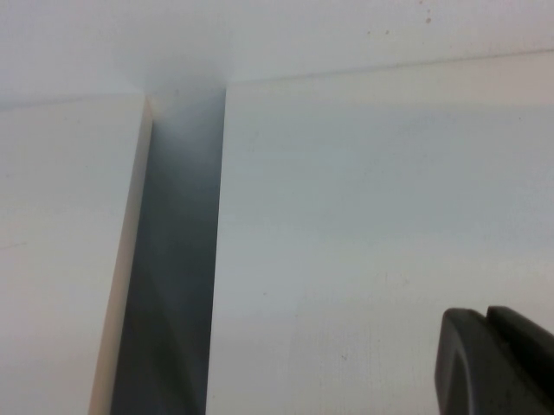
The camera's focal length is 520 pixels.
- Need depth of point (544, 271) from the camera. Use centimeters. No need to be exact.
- 33 centimeters.
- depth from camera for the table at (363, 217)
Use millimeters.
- 390 millimeters.
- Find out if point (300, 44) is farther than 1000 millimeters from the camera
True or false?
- False.
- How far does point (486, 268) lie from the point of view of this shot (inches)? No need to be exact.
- 13 inches.
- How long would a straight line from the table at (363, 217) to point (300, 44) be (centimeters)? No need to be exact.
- 26 centimeters.
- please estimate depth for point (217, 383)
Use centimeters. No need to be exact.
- 29 centimeters.
